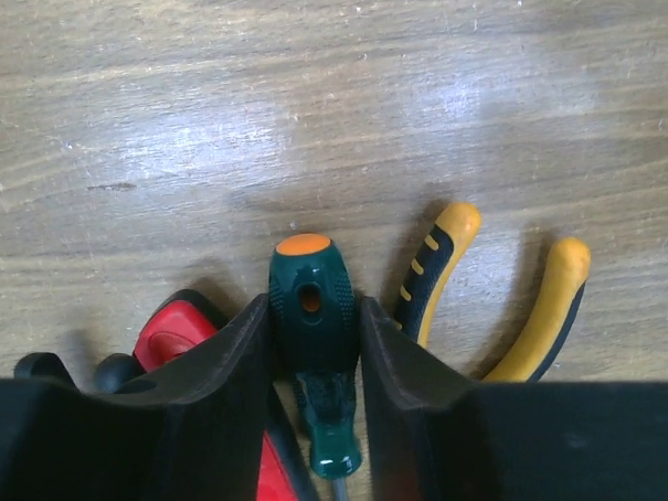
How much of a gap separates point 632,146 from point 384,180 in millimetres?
83

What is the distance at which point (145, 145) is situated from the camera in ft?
0.453

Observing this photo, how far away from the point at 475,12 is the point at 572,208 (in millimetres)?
71

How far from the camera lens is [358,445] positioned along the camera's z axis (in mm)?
153

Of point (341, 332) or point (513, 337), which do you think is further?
point (513, 337)

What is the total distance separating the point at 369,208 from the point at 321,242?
0.075 feet

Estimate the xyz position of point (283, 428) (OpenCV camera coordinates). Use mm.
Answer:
(-17, 61, 147)

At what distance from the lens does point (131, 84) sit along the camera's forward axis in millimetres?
133

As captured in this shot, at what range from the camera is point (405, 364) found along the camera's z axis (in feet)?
0.284

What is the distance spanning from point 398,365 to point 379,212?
0.069m

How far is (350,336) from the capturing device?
0.135 metres

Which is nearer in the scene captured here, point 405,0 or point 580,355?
point 405,0

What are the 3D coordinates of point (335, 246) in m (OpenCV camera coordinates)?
(0.000, -0.001, 0.135)

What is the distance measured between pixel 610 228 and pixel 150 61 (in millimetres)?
161

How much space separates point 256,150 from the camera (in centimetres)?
13.9

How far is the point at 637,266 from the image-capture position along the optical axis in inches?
6.01

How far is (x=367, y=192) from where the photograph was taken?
14.4cm

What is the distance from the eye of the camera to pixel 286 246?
0.134 metres

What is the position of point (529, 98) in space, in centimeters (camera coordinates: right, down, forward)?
(6.2, -4.9, 13.7)

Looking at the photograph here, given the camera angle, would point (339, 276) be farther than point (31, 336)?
No

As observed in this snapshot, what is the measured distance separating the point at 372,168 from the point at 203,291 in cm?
7.2
